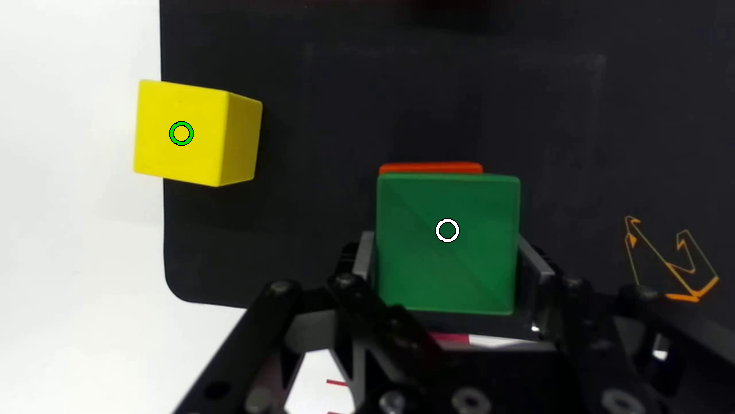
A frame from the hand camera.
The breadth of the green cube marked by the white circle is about 2.0 in.
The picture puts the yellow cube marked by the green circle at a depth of 8.5 in.
